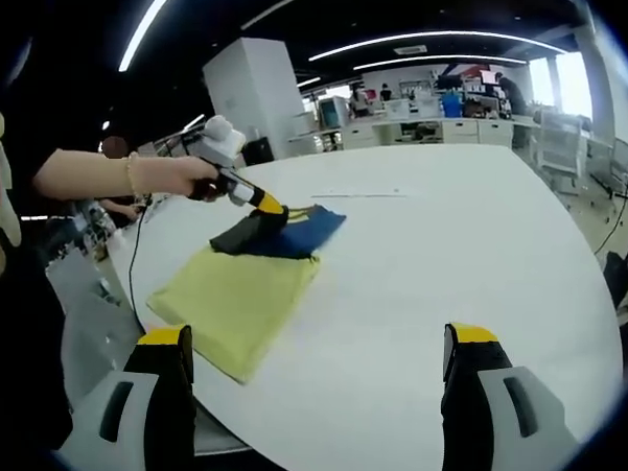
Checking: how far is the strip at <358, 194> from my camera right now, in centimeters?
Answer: 58.7cm
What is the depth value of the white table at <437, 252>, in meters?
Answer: 0.316m
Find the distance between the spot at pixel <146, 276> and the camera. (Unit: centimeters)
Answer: 52.8cm
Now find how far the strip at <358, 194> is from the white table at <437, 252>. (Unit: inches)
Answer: 12.3in
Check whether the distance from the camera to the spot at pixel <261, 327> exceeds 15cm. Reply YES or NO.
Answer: YES
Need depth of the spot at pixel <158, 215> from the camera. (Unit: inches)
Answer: 47.3in
